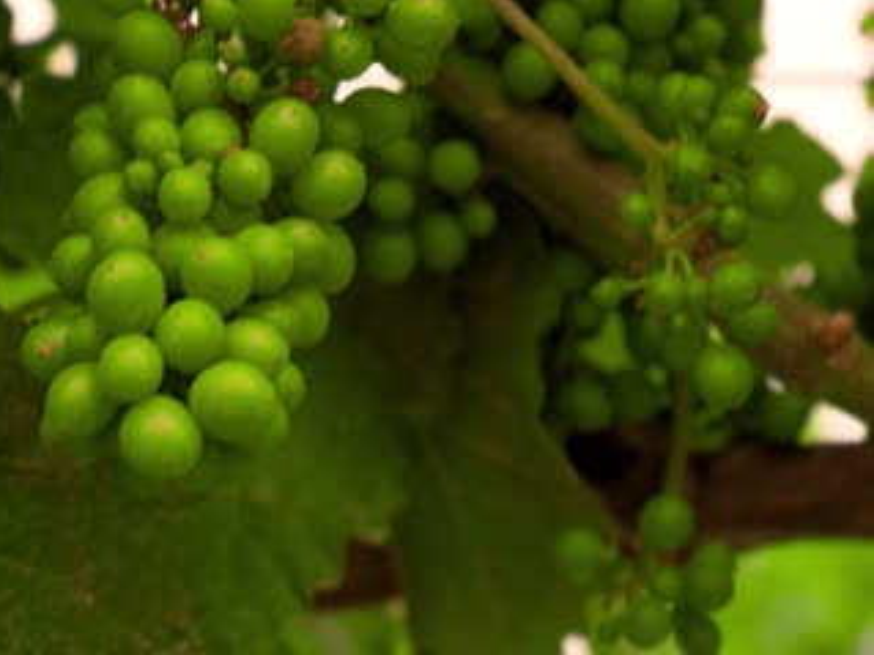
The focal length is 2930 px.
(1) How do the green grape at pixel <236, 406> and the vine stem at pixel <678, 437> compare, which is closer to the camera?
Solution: The green grape
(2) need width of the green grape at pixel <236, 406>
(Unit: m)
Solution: Approximately 0.014 m
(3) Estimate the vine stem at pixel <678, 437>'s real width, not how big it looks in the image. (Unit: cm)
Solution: Approximately 0.3 cm
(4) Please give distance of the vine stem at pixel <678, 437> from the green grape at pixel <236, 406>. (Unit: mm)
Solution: Approximately 143 mm
